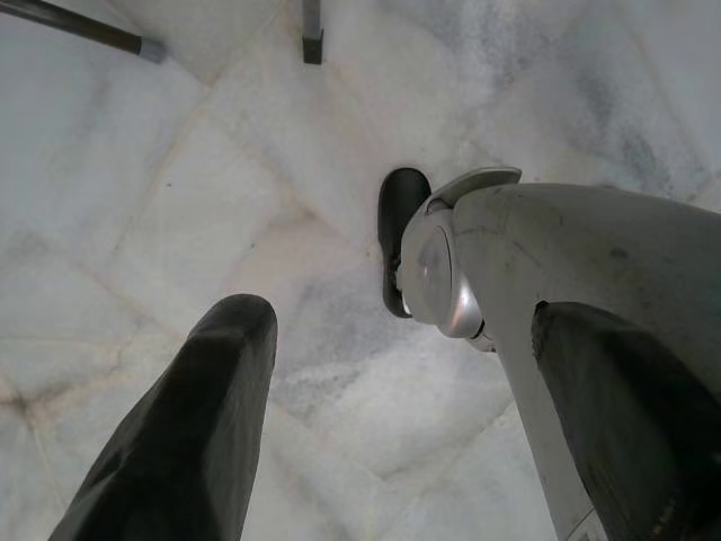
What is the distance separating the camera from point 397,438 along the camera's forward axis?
651 millimetres

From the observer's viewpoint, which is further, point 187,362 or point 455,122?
point 455,122

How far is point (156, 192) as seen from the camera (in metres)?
0.574

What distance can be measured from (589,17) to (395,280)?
0.402m

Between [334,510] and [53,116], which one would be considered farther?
[334,510]

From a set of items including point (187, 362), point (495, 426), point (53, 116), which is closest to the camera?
point (187, 362)

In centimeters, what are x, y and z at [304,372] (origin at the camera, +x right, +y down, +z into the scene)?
(-8.4, 14.2, 62.5)

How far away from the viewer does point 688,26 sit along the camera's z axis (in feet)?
1.853

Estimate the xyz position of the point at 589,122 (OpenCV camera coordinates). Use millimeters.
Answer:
(287, -188, 583)

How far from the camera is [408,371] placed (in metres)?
0.632

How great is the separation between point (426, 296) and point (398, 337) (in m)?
0.298

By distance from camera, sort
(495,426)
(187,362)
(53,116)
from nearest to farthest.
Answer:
1. (187,362)
2. (53,116)
3. (495,426)

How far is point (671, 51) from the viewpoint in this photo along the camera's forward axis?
22.43 inches

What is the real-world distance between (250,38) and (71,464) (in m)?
0.626

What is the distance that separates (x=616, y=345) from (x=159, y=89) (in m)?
0.603

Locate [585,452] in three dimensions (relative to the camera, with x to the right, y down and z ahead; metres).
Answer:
(0.040, 0.033, 0.082)

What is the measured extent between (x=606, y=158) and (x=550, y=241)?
517mm

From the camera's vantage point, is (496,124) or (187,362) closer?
(187,362)

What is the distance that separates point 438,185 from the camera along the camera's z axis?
58.9 cm

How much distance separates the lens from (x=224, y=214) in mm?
583

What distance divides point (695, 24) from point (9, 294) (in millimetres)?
940

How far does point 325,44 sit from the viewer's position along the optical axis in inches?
21.56

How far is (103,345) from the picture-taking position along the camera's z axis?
2.003 feet
